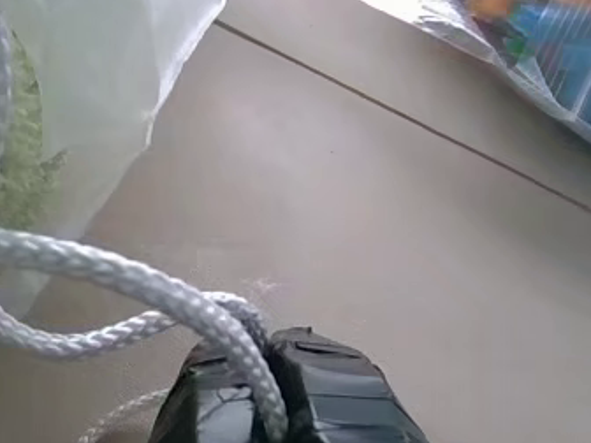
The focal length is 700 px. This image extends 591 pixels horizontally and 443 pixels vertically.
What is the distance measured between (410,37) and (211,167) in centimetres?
10.9

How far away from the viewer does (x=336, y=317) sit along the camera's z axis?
0.18 metres

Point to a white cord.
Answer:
(76, 280)

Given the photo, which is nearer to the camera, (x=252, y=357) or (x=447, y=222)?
(x=252, y=357)

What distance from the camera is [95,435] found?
13.0 cm

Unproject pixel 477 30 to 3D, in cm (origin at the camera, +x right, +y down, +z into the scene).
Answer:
(6.1, -6.5, 25.7)

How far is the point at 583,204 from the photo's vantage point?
0.25m

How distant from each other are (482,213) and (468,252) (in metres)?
0.02

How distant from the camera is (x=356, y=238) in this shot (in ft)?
0.68

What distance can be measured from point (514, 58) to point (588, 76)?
2.3 centimetres

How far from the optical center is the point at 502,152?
25.2 cm

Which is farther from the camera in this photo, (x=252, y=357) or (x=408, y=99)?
(x=408, y=99)

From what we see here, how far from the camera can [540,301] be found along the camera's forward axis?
0.22 m

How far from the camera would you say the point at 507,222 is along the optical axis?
0.765ft

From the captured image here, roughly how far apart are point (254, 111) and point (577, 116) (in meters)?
0.11

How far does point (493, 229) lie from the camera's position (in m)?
0.23

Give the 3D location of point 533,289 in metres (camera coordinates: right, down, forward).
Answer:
(0.070, 0.021, 0.219)

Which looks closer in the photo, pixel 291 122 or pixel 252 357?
pixel 252 357
